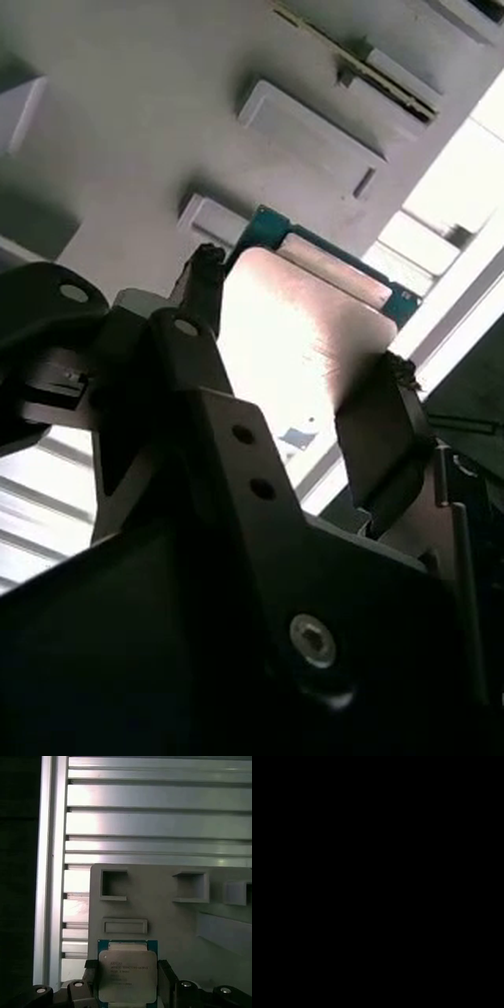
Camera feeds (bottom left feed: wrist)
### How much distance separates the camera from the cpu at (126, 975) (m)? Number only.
0.149

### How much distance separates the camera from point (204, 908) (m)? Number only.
0.279

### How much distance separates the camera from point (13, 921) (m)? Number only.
1.065

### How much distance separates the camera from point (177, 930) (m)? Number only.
0.276

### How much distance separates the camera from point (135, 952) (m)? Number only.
0.150

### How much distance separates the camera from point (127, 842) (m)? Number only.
0.287

